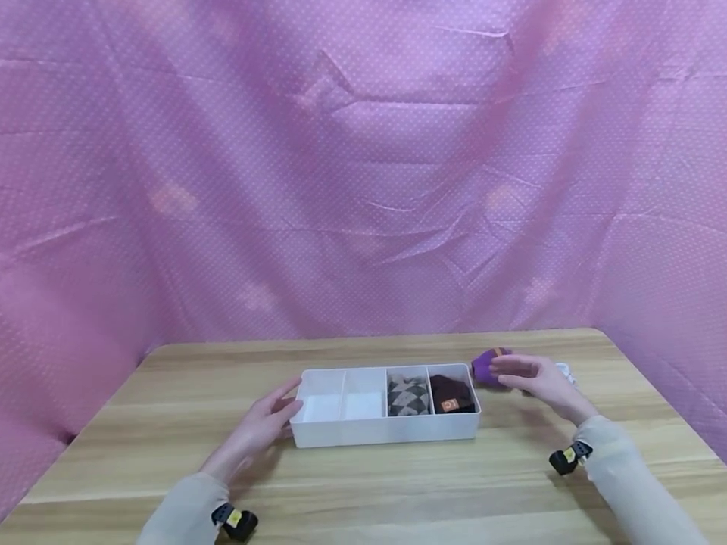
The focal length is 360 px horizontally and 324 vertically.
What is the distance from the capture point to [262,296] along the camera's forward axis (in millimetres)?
803

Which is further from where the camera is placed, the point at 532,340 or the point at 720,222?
the point at 532,340

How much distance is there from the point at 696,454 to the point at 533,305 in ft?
1.291

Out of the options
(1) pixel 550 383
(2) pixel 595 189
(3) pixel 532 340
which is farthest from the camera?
(3) pixel 532 340

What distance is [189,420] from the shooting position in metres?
0.643

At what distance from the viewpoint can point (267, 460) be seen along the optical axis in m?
0.577

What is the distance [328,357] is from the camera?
786 millimetres

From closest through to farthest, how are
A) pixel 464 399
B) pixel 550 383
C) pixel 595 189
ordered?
1. pixel 550 383
2. pixel 464 399
3. pixel 595 189

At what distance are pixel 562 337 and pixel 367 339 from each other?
0.452m

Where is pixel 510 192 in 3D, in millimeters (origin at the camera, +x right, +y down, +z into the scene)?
(280, -169, 663)

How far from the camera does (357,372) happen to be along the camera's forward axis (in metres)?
0.639

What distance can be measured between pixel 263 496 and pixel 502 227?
0.621 meters

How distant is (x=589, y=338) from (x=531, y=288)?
190mm

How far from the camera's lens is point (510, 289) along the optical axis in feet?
2.528

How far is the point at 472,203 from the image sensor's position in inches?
26.71

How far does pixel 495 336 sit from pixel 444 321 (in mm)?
135

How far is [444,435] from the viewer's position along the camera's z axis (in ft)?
1.834

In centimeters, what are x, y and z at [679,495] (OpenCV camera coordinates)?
(42.0, 33.0, 43.0)

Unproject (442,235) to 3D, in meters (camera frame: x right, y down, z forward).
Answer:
(0.156, -0.081, 0.705)

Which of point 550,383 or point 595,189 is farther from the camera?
point 595,189

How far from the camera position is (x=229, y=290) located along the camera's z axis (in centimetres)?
79.6

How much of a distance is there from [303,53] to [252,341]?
61.7cm
